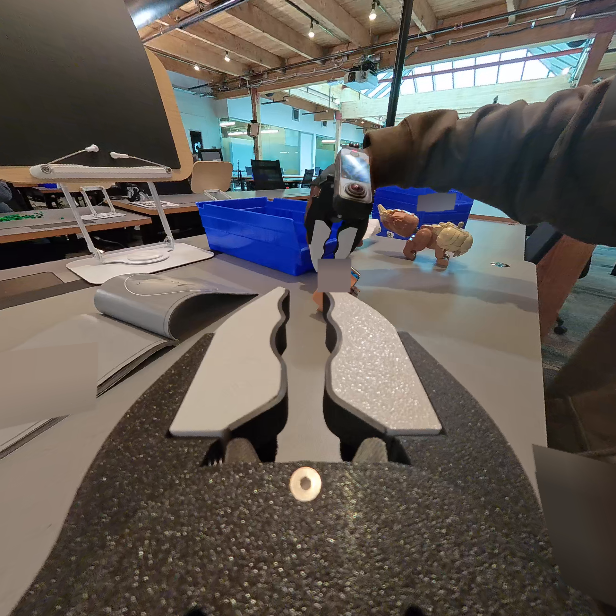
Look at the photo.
<question>Please compare the point at 83,152 and the point at 479,110 and say which is nearer to the camera.
A. the point at 479,110
B. the point at 83,152</question>
<answer>A</answer>
<question>How far back from the lens is the point at 24,578?
A. 10 inches
B. 5 inches</question>
<answer>B</answer>
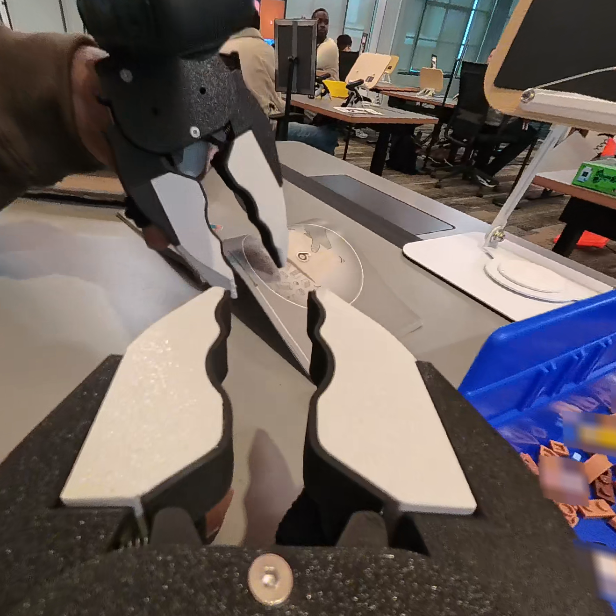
<question>Please compare the point at 215,138 and the point at 139,99 and say which is nearer to the camera.
A. the point at 139,99
B. the point at 215,138</question>
<answer>A</answer>
<question>How far back from the lens is the point at 297,520?
A. 7 inches
B. 14 inches</question>
<answer>A</answer>
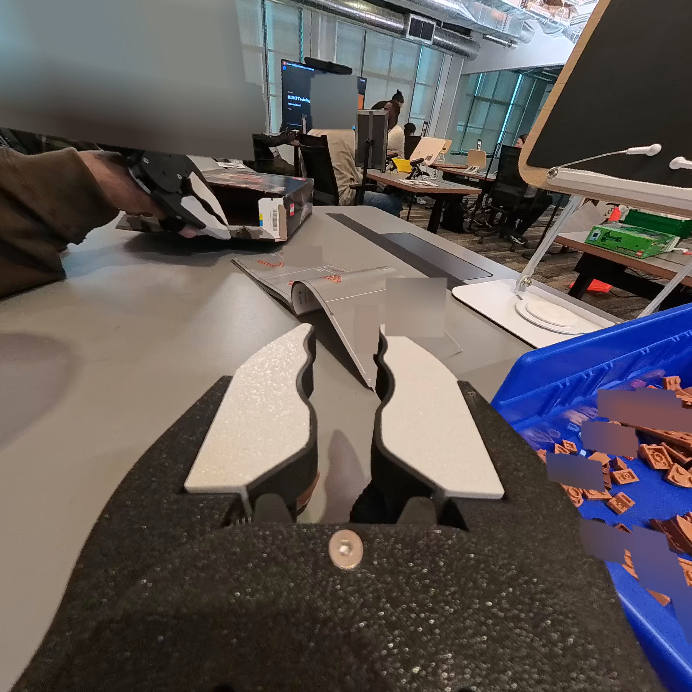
<question>Please compare the point at 666,476 and the point at 19,644 and say which is nearer to the camera.
A. the point at 19,644
B. the point at 666,476</question>
<answer>A</answer>
<question>How far back from the lens is the point at 344,340?
A. 22 inches
B. 10 inches</question>
<answer>B</answer>
